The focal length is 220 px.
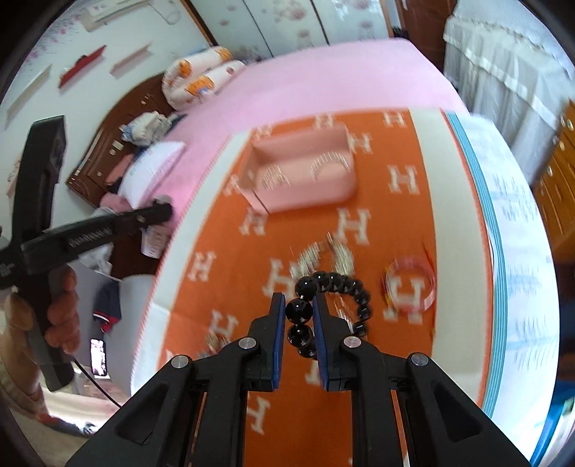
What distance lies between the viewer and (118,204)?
42.69 inches

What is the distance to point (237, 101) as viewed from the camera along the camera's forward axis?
0.960 metres

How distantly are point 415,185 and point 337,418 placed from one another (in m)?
0.317

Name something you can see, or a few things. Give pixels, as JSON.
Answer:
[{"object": "clear red-tinted bangle", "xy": [410, 287]}, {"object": "black bead bracelet", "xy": [345, 287]}]

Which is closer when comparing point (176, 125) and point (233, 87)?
point (233, 87)

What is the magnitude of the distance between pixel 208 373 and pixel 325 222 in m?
0.258

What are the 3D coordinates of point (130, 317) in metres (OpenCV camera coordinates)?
(-0.646, 0.288, 0.675)

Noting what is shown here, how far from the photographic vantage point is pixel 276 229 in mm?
321

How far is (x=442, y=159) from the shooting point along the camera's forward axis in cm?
27.9

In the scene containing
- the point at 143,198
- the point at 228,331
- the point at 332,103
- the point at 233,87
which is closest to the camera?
the point at 228,331

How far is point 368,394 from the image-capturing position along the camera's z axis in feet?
0.169

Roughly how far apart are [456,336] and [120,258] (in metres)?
1.609

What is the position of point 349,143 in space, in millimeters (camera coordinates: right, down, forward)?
(94, -169, 336)

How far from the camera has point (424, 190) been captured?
0.882 ft

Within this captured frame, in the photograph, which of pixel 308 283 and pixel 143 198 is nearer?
pixel 308 283

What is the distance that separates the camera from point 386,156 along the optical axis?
31.7 cm

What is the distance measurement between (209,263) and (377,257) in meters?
0.249

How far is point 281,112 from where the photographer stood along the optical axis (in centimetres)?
73.6
